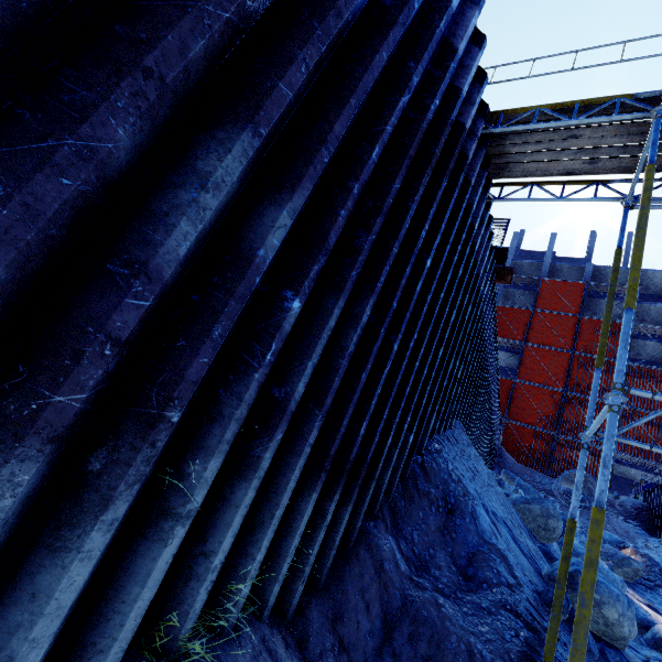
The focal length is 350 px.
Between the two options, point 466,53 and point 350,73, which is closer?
point 350,73

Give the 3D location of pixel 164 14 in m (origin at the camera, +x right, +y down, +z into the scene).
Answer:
(-0.71, -1.36, 1.51)

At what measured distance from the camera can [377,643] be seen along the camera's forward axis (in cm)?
371

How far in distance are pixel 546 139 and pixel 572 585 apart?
7.27m

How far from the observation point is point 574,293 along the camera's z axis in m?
35.2

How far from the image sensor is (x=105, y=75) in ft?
4.51

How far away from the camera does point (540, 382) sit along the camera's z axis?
32519mm

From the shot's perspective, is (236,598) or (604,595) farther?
(604,595)

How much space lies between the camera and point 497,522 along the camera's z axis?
6389mm

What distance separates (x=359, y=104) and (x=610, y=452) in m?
3.57

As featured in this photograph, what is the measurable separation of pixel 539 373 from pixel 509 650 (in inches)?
1331

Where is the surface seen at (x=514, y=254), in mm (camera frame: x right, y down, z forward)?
(24373, -10039, 46629)

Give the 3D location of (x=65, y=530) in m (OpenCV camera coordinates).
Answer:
(-1.21, 0.91, 1.60)

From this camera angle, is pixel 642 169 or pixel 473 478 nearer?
pixel 642 169

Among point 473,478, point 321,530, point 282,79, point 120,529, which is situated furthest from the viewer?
point 473,478

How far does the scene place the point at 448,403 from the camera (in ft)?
25.2

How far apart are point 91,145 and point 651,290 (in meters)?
50.6

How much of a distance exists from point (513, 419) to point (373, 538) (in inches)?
1262

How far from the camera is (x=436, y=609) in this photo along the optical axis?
417 cm

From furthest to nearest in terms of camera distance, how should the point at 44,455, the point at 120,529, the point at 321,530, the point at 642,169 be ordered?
the point at 642,169, the point at 321,530, the point at 120,529, the point at 44,455

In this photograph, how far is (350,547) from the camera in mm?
4382

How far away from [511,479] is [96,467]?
21765 mm

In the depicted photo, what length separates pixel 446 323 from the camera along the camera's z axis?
6.37 m
